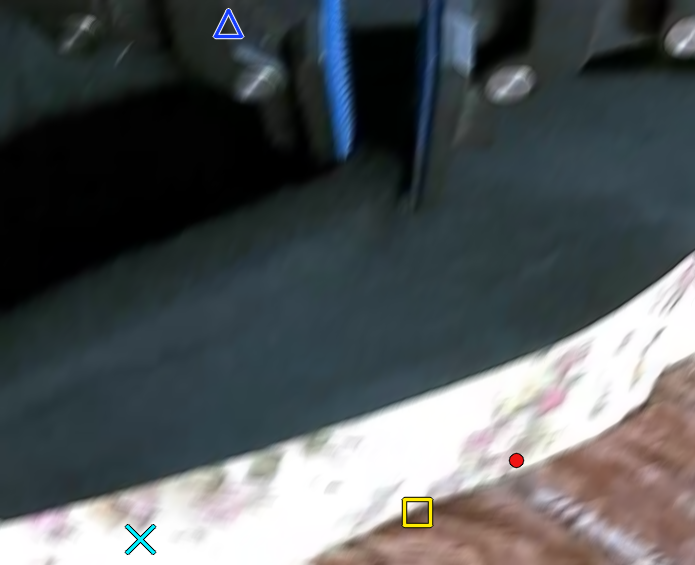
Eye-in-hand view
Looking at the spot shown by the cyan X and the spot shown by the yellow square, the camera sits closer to the spot shown by the cyan X.
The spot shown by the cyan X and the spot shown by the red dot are 46.9 centimetres apart.
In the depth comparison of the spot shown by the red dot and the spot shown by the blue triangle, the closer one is the spot shown by the blue triangle.
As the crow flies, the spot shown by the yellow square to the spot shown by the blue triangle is 59.8 centimetres.
